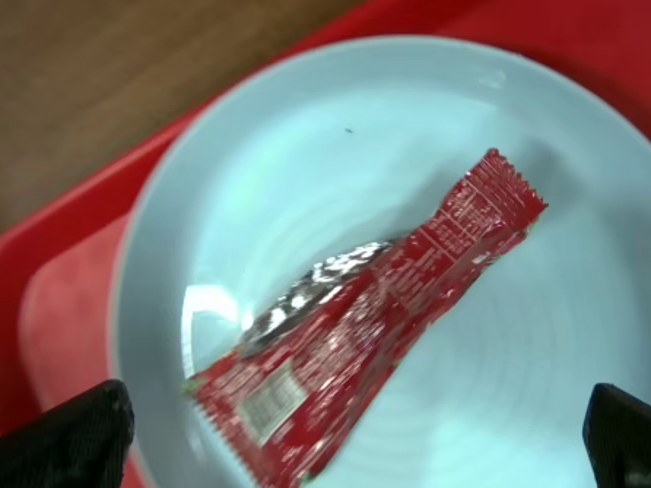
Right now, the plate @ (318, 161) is 80 mm from the gripper tips.
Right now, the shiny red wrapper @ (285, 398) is 65 mm from the gripper tips.
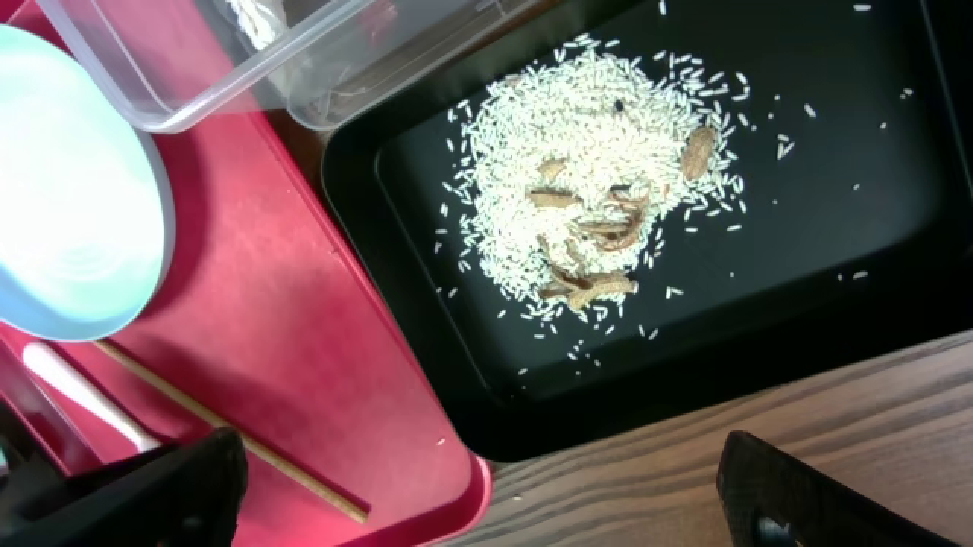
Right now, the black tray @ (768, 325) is 209 mm from the gripper tips.
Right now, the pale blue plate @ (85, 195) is 323 mm from the gripper tips.
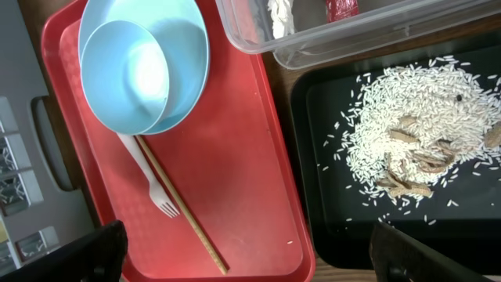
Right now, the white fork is 268 mm from the gripper tips.
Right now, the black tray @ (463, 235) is 248 mm from the gripper tips.
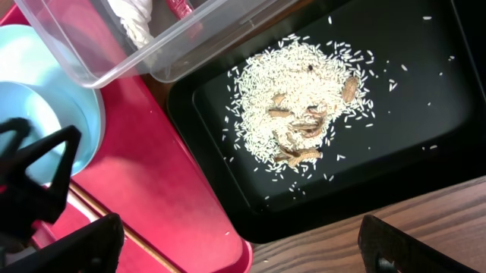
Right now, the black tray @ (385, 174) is 212 mm from the gripper tips.
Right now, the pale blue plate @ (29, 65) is 340 mm from the gripper tips.
